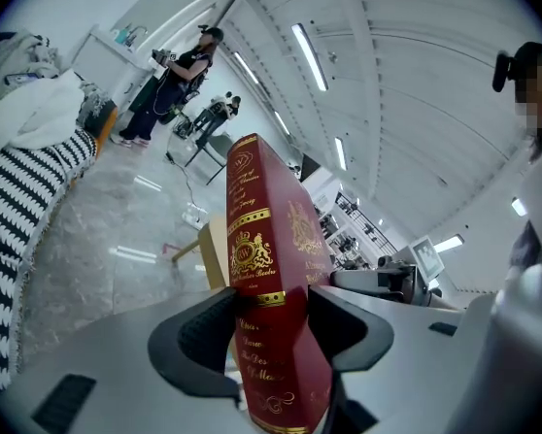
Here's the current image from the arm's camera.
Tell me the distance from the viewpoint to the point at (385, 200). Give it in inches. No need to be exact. 135
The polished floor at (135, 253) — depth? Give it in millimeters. 661
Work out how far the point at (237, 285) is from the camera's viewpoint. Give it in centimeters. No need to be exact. 10
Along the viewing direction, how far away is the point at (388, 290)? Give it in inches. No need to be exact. 6
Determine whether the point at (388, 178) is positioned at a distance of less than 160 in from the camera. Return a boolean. True
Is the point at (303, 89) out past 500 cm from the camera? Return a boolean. False
